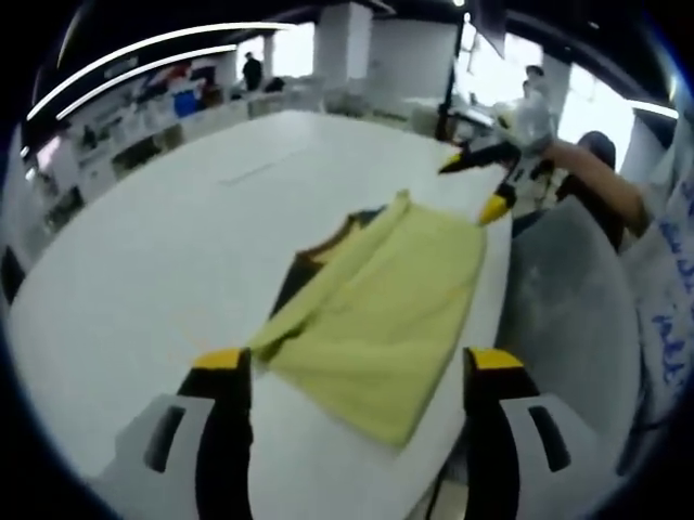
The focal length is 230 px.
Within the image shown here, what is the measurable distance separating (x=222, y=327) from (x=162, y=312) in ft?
0.34

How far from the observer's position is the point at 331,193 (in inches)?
17.12

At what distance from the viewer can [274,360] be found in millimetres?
201

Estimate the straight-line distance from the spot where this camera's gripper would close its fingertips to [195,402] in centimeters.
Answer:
8.8

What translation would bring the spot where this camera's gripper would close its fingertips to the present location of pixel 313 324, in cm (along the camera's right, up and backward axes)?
(-4.1, -2.3, -11.0)

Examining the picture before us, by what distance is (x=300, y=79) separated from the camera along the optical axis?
2511 millimetres

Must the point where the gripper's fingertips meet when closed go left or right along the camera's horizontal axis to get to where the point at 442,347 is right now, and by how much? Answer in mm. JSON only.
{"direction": "right", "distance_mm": 96}

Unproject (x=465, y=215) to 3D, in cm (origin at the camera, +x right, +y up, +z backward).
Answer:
(22.2, 8.0, -42.1)

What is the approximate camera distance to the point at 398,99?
3.93 metres

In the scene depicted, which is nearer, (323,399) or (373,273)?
(323,399)

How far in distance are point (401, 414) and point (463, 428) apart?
2.81 inches

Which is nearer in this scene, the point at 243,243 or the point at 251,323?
the point at 251,323

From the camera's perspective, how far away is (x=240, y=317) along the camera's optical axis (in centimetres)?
23.4

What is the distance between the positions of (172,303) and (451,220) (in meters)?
0.46

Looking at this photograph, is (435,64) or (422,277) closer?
(422,277)

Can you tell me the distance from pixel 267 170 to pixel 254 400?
1.592 feet

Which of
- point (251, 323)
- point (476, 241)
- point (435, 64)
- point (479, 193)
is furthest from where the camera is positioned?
point (435, 64)

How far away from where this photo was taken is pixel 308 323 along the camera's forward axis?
23.5cm

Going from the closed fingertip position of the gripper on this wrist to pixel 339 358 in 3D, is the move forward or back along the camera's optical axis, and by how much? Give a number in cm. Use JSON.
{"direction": "forward", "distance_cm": 8.4}

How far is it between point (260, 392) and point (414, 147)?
30.10 inches

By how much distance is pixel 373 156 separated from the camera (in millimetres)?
593

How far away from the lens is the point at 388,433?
6.08 inches

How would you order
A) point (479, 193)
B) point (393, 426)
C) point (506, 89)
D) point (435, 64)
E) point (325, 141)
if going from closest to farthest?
point (393, 426) < point (479, 193) < point (325, 141) < point (506, 89) < point (435, 64)

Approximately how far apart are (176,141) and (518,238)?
2.77m

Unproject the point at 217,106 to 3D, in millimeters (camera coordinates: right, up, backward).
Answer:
(-1382, 1490, -1654)

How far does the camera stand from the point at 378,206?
1.351 feet

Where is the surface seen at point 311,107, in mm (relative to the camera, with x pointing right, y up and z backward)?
(-485, 1652, -2184)
